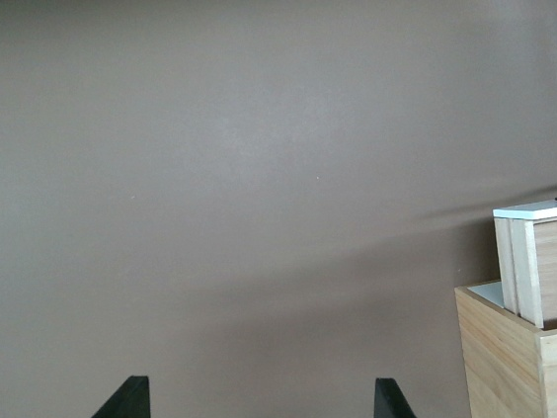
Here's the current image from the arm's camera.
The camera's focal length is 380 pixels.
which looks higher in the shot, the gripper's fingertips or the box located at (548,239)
the box located at (548,239)
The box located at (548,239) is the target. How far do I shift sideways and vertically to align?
right by 0.30 metres, up by 0.04 metres
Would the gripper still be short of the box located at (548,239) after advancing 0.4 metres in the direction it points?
nope
